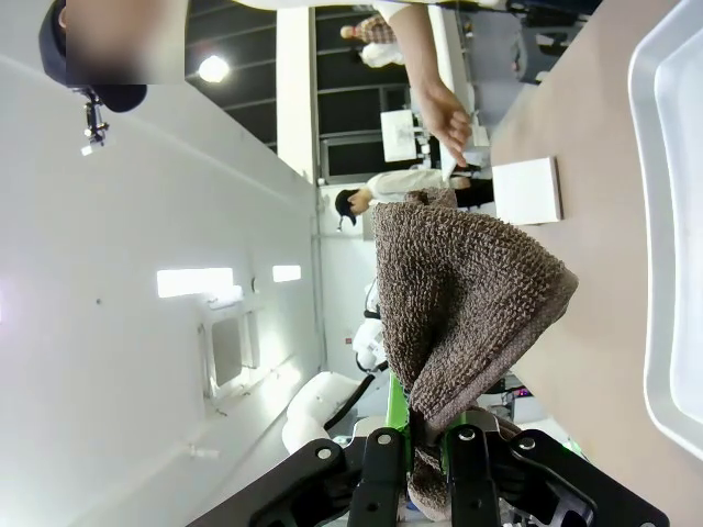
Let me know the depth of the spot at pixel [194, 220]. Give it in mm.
2715 mm
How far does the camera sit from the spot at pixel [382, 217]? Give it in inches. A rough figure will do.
5 in
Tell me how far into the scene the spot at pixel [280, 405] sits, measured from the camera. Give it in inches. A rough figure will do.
159 in
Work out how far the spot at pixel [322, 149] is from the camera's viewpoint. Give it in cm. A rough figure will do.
518 cm
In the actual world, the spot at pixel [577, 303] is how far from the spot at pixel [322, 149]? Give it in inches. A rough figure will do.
197 in
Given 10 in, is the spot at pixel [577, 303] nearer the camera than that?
Nope
